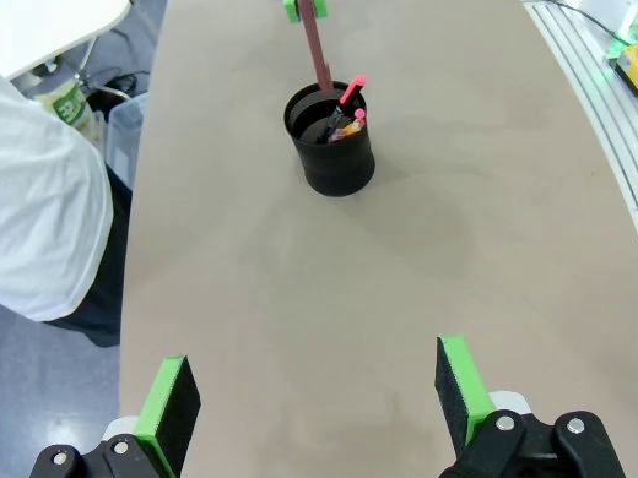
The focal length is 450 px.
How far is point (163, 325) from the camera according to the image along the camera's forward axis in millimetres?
476

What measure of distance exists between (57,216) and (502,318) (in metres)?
0.593

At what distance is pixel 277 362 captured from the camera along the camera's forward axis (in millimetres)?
436

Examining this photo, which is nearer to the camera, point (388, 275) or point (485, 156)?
point (388, 275)

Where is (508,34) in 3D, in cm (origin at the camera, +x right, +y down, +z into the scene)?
(27.2, -29.0, 55.0)

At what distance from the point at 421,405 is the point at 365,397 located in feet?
0.178

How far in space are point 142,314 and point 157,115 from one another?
29.9cm

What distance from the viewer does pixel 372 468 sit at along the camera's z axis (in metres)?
0.377

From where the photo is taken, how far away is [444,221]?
1.513 feet

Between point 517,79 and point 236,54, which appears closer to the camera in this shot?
point 517,79

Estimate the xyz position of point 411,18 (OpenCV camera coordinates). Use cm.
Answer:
(13.8, -32.4, 59.4)

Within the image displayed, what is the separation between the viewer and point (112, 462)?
0.301 ft

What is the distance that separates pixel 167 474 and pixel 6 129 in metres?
0.573

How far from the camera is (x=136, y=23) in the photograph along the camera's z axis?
7.778 ft

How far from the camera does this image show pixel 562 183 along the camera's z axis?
0.450m

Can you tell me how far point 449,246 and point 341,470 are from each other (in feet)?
0.812

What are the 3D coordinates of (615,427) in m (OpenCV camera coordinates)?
(0.289, 0.183, 0.338)

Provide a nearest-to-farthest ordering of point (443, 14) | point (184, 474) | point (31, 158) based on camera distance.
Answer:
point (184, 474)
point (31, 158)
point (443, 14)

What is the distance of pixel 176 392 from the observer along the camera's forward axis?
12.5cm

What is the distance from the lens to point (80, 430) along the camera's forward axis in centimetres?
141.1

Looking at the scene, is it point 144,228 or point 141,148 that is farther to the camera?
point 141,148

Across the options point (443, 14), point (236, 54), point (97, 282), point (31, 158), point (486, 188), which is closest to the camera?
point (486, 188)

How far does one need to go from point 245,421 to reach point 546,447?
1.240ft
